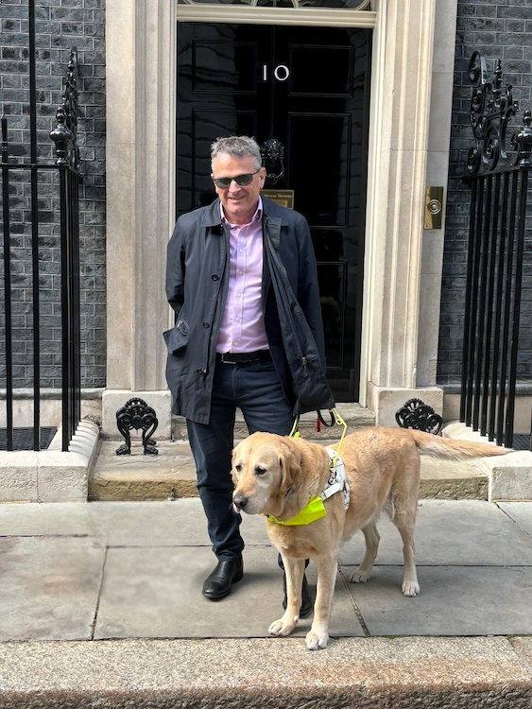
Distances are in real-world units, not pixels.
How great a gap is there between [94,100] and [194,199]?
1.00 meters

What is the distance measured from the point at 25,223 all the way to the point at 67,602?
9.84ft

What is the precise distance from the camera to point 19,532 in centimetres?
488

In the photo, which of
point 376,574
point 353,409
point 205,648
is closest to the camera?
point 205,648

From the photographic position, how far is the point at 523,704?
3.46m

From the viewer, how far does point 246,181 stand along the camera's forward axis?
12.4 feet

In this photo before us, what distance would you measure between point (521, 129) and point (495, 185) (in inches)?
19.7

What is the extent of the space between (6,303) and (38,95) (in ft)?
5.39

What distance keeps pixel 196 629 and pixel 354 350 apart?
3.31 metres

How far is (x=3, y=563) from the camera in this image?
14.7 ft

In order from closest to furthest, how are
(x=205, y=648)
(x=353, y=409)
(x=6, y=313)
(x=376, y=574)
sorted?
(x=205, y=648) < (x=376, y=574) < (x=6, y=313) < (x=353, y=409)

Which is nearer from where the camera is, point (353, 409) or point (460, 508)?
point (460, 508)

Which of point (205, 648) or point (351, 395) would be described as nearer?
point (205, 648)

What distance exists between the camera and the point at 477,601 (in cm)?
416

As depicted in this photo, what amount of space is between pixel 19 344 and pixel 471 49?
3877mm

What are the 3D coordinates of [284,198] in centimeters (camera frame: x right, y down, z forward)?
(14, -116, 646)

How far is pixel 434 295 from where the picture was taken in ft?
20.7

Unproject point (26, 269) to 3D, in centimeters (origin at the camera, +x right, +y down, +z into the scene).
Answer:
(-169, -60, 612)

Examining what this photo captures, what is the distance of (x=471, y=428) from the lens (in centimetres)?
623

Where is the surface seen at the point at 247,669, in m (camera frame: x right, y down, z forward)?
(-0.08, 1.27, 3.47)

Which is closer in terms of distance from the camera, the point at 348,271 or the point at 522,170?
the point at 522,170

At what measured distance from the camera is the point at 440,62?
6066mm

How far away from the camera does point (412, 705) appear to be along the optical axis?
11.2 ft
